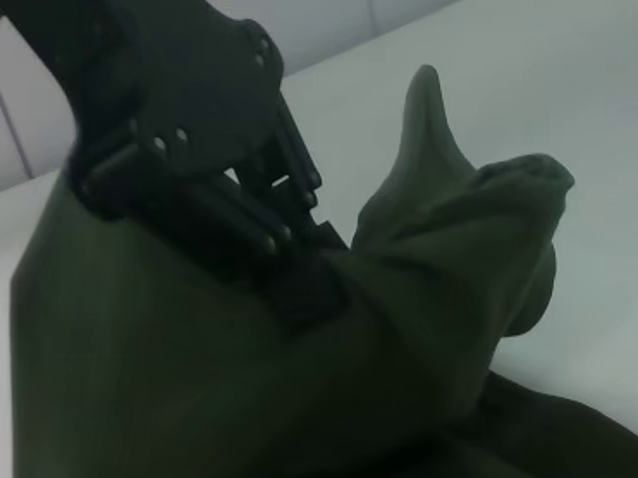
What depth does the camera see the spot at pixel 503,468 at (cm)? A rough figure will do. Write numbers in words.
forty-one centimetres
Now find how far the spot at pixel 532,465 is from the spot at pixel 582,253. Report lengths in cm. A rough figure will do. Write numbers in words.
twenty centimetres
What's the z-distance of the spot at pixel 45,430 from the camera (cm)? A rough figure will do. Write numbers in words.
thirty-eight centimetres
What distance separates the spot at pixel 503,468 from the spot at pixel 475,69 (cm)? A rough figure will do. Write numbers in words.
fifty-seven centimetres
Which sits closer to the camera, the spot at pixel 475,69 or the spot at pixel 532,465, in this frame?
the spot at pixel 532,465
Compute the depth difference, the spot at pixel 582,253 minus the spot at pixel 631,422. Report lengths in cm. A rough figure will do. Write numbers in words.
fourteen centimetres
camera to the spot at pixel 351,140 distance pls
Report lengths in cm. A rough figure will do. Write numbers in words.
eighty-three centimetres
